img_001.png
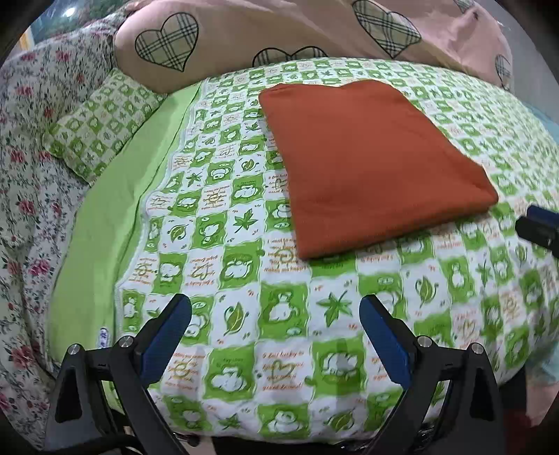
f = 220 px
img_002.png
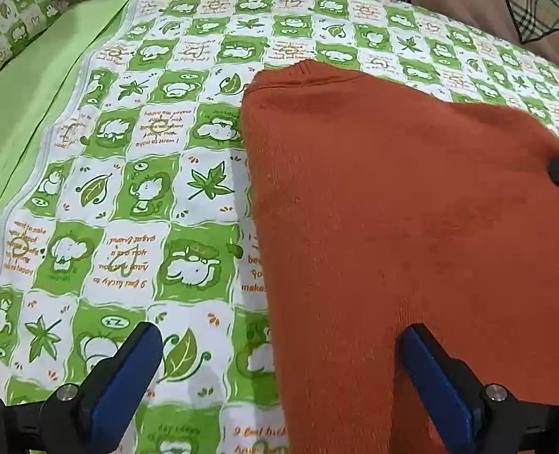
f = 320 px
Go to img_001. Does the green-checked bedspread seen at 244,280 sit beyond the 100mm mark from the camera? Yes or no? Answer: yes
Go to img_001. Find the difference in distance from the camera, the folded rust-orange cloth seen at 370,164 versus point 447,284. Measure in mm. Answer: 57
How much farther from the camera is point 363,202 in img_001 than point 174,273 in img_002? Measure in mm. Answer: 25
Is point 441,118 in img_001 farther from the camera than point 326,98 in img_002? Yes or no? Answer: yes
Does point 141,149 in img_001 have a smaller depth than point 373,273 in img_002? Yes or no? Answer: no
